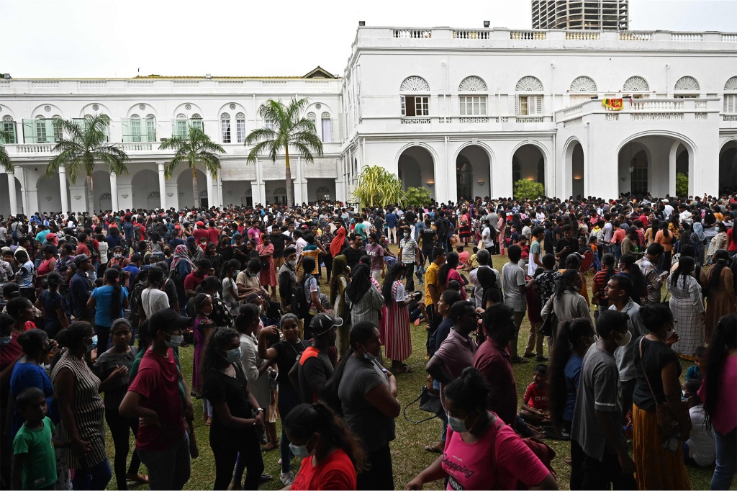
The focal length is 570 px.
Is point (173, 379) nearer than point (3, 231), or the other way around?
point (173, 379)

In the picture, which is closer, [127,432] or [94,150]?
[127,432]

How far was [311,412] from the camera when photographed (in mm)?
2742

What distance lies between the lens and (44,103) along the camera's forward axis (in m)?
36.9

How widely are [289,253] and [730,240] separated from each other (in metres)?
7.72

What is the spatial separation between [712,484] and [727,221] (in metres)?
11.3

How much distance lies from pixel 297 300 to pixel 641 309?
5.05 metres

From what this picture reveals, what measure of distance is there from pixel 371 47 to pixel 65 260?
77.4 ft

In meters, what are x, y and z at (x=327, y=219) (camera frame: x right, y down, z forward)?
(-1.46, -0.90, 20.09)

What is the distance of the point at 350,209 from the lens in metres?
24.5

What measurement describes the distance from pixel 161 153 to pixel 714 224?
32.3 m

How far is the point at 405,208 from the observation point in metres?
25.5

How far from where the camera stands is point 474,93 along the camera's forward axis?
31797 millimetres

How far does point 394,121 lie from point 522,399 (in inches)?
962

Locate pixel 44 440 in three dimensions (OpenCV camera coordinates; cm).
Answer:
(-208, 125, 365)

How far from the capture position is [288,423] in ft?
8.85

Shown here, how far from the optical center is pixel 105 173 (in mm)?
38969

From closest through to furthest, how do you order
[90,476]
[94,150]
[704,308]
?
[90,476]
[704,308]
[94,150]

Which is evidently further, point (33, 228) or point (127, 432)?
point (33, 228)

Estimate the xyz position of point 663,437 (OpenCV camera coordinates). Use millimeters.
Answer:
(1959, 1275, 3775)

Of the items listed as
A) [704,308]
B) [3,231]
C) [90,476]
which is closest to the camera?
[90,476]

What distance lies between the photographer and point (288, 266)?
8.39m

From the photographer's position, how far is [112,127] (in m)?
37.8
